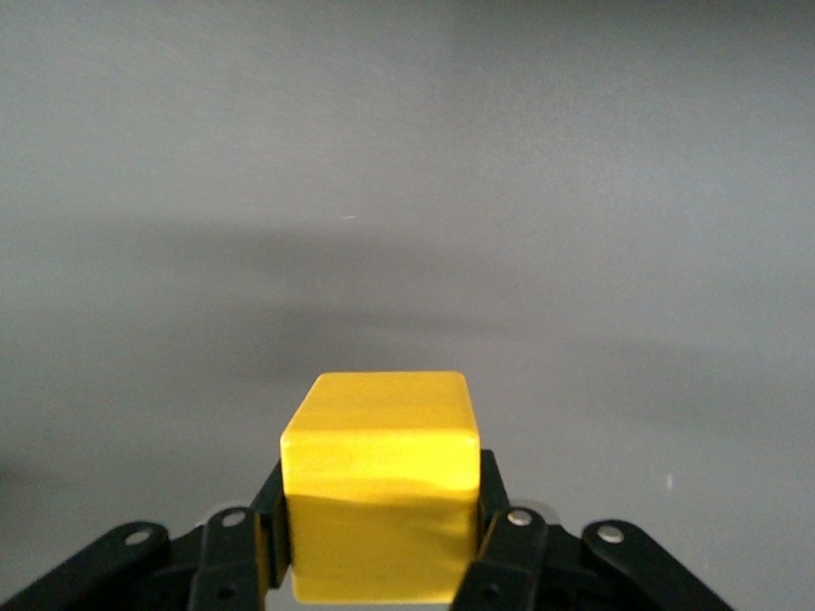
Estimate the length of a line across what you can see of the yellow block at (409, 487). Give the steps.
Real span ≈ 4.8 cm
Opposite edges: (284, 487), (478, 487)
Span in the image = 478 - 284 = 194 px
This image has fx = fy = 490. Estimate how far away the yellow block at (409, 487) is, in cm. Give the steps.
Depth = focal length × real span / span in the image = 490 × 4.8 / 194 = 12.1 cm
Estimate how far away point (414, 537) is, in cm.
12.3
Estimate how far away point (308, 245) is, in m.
0.34
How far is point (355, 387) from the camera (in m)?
0.15
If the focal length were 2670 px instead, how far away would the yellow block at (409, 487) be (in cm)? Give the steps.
Depth = focal length × real span / span in the image = 2670 × 4.8 / 194 = 66.1 cm
